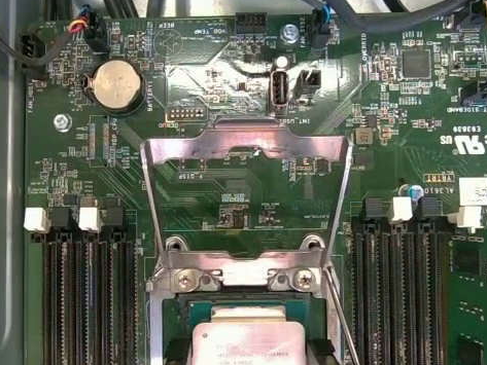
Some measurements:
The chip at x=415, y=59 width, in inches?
Around 0.5 inches, I'd say.
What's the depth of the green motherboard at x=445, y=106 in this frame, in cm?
I'd say 16.6 centimeters.
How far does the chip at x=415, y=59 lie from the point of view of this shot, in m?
Roughly 0.167 meters.
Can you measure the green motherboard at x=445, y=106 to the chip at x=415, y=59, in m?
Approximately 0.023 meters.
